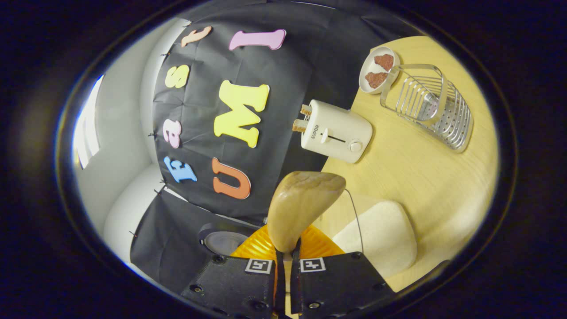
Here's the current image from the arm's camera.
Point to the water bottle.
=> Not in frame
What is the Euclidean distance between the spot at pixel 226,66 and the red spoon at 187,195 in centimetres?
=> Not found
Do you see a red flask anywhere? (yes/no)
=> No
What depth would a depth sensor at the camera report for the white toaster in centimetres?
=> 29.8
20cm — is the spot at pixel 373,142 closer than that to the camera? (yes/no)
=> No
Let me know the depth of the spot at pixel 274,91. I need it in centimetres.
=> 57.6
